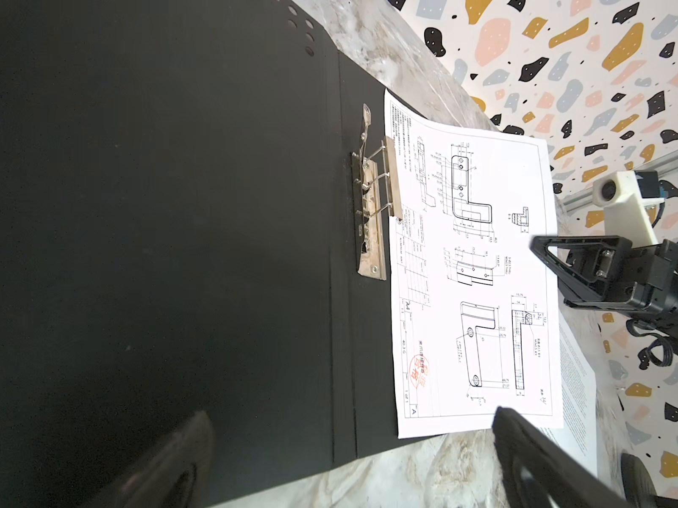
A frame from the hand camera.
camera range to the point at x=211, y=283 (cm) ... 13
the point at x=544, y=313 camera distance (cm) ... 28
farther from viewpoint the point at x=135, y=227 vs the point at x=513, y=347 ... point at x=513, y=347
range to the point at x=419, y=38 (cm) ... 41
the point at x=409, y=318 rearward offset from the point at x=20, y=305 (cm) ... 12
